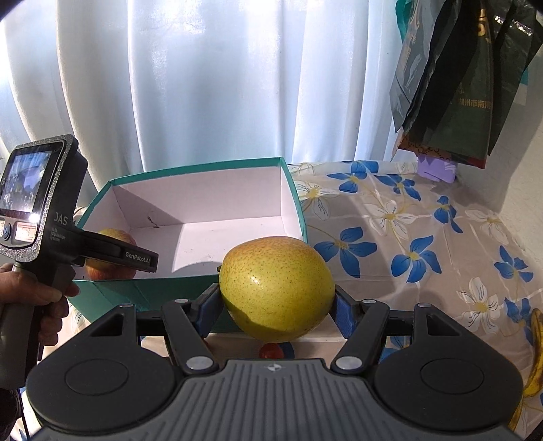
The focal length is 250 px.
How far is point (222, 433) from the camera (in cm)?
3.4
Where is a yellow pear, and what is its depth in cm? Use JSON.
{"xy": [277, 288], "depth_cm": 10.6}
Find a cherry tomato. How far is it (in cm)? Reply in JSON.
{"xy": [270, 351], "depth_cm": 23.4}
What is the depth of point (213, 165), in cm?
35.2
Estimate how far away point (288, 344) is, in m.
0.258
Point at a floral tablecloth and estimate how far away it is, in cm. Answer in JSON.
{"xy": [407, 237], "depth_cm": 37.6}
